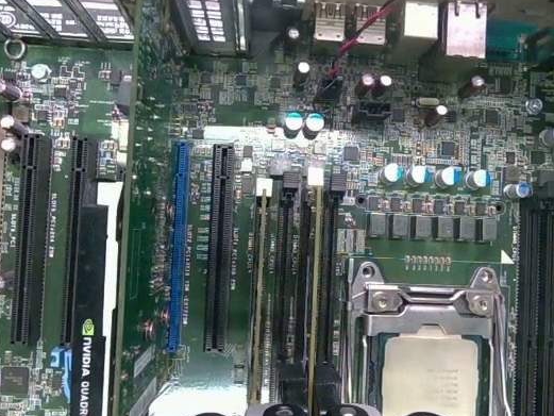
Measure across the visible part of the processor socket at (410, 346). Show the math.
Physical size ≈ 7.6 cm
Edges: (341, 343), (505, 352)
Size in pixels = √((505 − 341)² + (352 − 343)²) = 164 px
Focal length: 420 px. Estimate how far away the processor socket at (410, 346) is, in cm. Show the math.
Depth = focal length × physical size / size in pixels = 420 × 7.6 / 164 = 19.5 cm
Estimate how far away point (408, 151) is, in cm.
19.6
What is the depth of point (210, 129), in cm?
19.1
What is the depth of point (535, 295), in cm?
19.5
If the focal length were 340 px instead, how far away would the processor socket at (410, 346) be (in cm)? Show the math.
Depth = focal length × physical size / size in pixels = 340 × 7.6 / 164 = 15.8 cm
